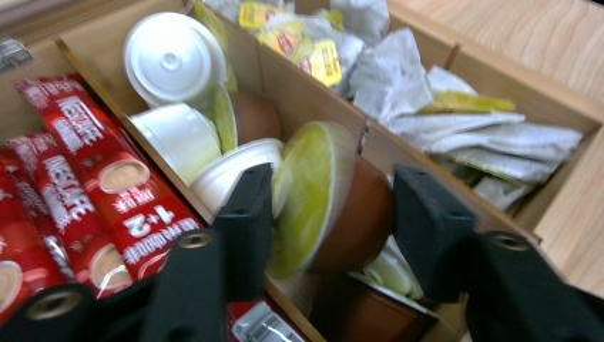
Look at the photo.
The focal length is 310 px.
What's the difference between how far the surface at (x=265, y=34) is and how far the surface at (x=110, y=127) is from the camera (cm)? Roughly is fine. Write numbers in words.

Five centimetres.

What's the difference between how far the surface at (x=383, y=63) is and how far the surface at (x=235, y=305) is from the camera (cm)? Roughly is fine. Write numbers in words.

Seven centimetres.

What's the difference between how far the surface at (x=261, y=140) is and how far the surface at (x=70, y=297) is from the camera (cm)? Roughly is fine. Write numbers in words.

Ten centimetres.

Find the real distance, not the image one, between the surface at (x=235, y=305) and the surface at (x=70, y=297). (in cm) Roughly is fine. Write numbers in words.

Four centimetres.

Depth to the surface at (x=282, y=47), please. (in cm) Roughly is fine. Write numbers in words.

Seventeen centimetres.

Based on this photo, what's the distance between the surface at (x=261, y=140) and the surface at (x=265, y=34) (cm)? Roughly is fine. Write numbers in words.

Seven centimetres.

